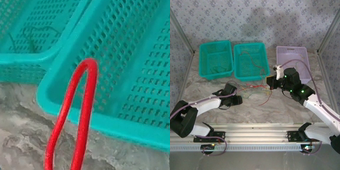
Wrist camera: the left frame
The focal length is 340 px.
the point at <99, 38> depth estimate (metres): 0.433
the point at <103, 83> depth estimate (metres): 0.438
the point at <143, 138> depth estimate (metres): 0.286
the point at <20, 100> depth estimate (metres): 0.533
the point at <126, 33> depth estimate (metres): 0.471
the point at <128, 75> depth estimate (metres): 0.470
